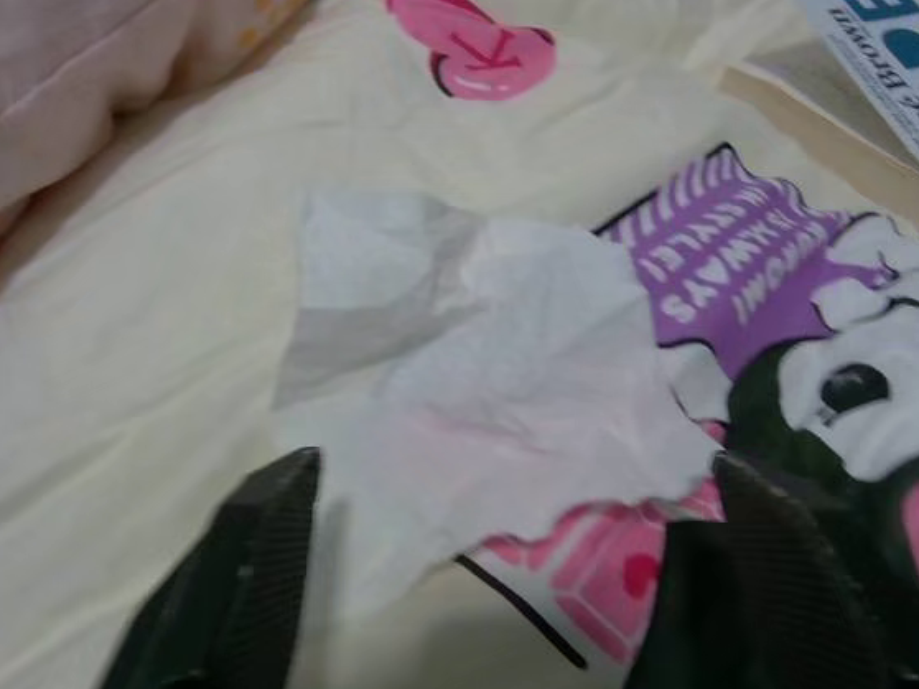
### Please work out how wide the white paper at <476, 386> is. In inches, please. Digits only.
3.6

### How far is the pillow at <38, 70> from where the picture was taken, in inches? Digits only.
6.3

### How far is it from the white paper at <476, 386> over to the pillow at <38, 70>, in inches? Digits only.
5.1

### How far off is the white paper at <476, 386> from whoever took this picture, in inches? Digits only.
6.1

